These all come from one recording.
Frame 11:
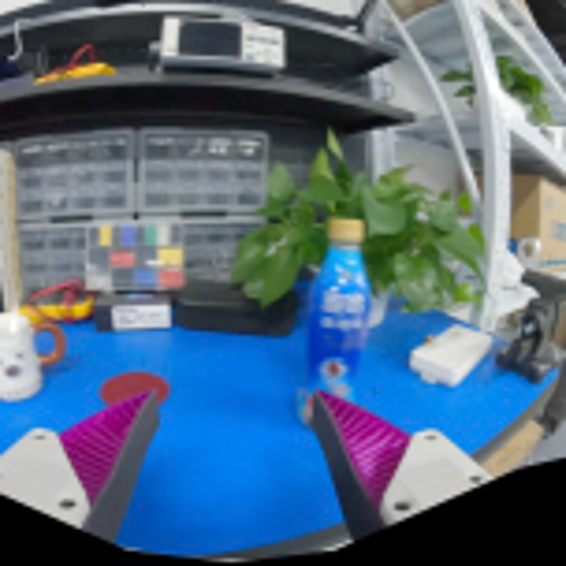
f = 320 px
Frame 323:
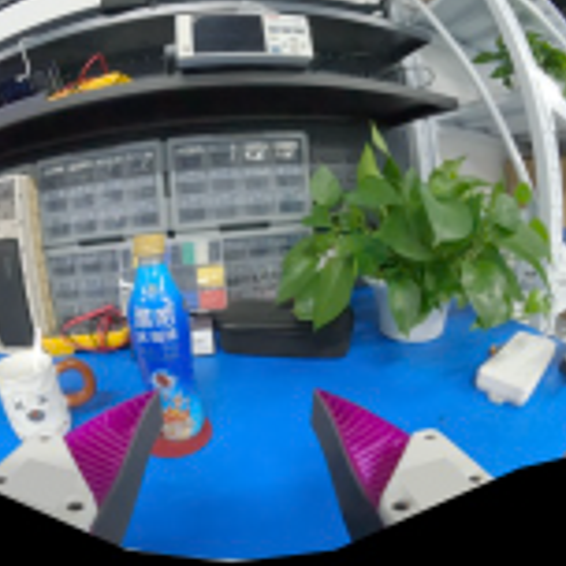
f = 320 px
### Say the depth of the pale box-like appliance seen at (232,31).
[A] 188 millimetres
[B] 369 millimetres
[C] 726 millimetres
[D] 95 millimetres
B

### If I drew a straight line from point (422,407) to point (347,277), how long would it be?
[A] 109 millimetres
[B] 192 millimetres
B

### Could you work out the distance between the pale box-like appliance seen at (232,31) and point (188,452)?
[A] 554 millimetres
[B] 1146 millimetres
A

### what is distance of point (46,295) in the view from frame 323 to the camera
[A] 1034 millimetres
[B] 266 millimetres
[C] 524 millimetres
C

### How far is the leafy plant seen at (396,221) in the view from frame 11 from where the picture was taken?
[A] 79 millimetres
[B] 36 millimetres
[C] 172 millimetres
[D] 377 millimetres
D

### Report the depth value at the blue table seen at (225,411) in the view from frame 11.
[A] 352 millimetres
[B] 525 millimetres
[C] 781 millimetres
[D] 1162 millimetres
A

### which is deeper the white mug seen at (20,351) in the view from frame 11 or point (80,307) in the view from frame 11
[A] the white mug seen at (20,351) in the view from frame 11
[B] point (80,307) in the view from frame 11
B

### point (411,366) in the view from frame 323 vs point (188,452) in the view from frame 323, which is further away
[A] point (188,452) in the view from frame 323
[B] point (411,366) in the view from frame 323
B

